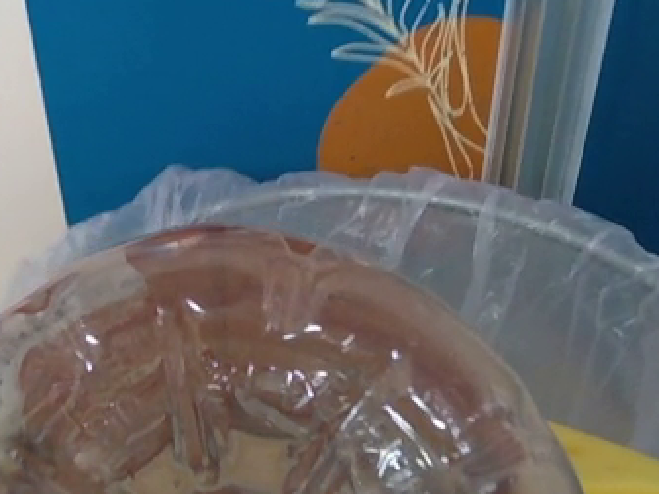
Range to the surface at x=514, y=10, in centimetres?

42.1cm

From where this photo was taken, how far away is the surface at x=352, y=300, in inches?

3.0in

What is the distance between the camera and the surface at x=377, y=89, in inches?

16.9in

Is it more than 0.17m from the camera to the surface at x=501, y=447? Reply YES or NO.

NO

